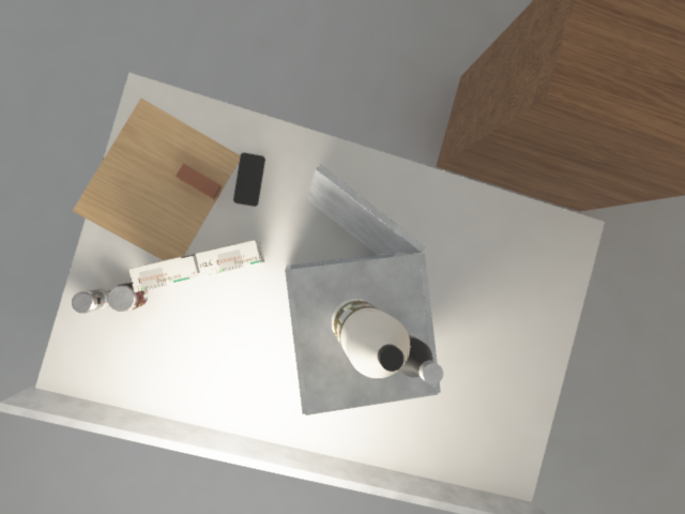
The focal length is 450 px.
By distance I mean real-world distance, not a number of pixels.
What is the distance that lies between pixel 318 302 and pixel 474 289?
674mm

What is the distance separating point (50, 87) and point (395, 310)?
1837mm

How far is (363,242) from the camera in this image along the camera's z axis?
1278 millimetres

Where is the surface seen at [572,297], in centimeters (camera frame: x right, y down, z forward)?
(71.0, 12.4, 138.4)

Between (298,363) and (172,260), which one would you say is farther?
(172,260)

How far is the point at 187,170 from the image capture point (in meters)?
1.211

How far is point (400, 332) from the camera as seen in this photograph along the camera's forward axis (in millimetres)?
599

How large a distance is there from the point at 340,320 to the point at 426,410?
2.438ft

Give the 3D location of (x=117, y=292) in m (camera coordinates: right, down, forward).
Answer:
(-0.567, 0.090, 1.127)

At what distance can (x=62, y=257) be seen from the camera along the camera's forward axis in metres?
1.863

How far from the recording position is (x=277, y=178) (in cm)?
127.8

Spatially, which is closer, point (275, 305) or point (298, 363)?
point (298, 363)

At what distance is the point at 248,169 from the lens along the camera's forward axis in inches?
49.57

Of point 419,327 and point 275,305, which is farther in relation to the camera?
point 275,305

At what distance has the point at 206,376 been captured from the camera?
1255 millimetres

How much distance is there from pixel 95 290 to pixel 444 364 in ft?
3.230

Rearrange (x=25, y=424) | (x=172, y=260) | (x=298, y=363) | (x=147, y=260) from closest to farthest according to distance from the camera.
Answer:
(x=298, y=363)
(x=172, y=260)
(x=147, y=260)
(x=25, y=424)

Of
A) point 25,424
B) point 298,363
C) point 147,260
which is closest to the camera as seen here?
point 298,363

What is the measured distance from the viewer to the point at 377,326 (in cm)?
59.3

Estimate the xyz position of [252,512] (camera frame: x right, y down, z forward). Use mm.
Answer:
(-395, 1115, 1955)

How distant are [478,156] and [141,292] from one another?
1304 millimetres

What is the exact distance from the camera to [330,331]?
2.760 ft

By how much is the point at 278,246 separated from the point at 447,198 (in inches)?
20.51
